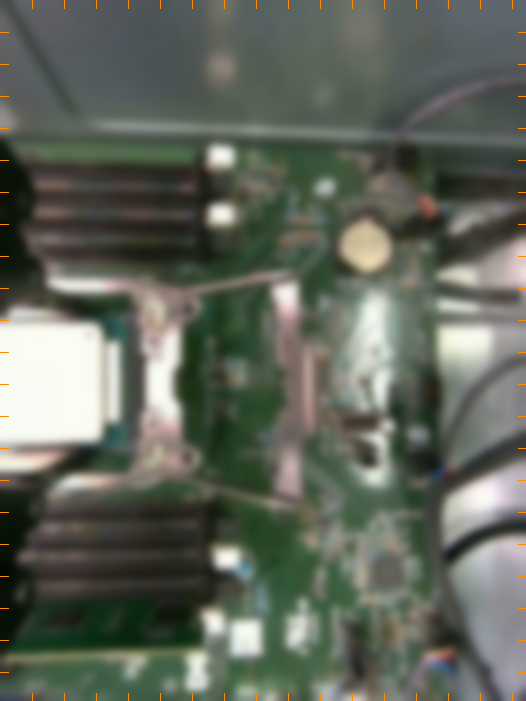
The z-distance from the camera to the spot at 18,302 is 9 centimeters.
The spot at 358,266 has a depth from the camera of 16 centimeters.
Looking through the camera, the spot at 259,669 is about 16 centimeters away.
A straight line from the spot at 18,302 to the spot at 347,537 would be 14 centimeters long.
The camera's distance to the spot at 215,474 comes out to 16 centimeters.
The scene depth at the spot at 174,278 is 16 centimeters.
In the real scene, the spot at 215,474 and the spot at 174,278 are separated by 7 centimeters, point to point.
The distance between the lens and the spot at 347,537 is 16 centimeters.
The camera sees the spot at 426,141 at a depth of 16 centimeters.
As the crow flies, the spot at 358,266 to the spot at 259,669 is 15 centimeters.
